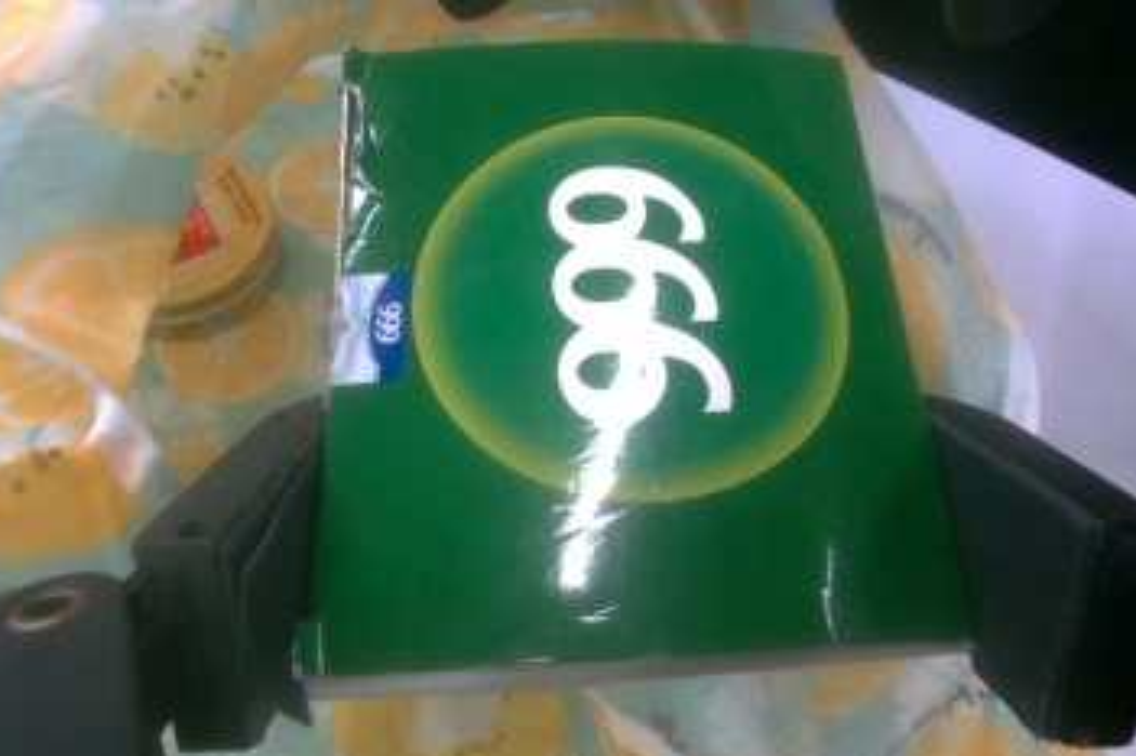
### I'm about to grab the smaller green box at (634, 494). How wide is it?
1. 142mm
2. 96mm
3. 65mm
3. 65mm

